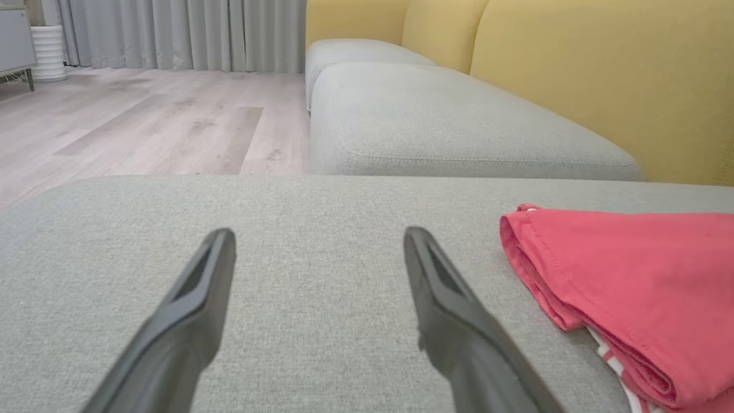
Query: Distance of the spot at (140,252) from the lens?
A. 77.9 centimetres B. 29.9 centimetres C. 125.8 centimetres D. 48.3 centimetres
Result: B
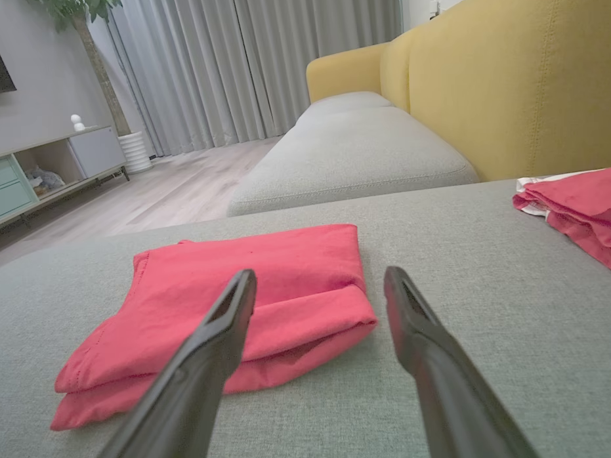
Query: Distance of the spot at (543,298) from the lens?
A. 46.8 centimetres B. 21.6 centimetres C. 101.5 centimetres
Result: B
